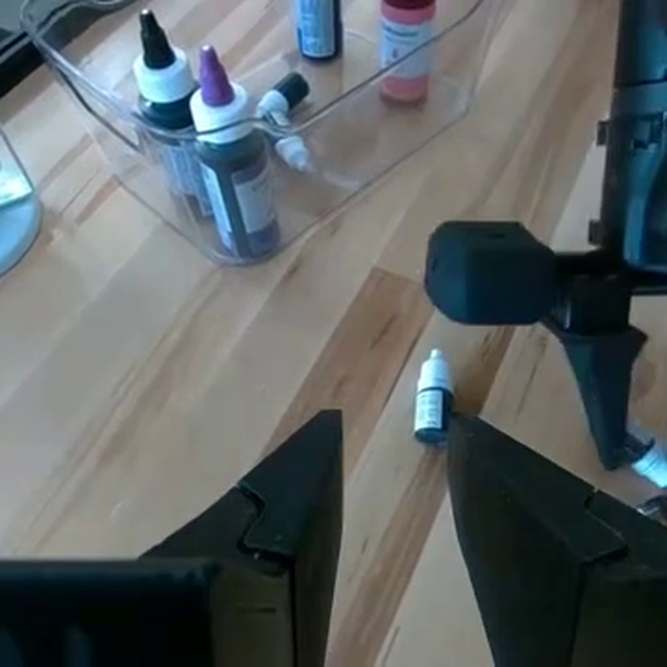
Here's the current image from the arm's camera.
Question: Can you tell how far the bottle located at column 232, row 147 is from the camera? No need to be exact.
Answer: 29 cm

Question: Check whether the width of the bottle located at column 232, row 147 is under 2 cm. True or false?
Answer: False

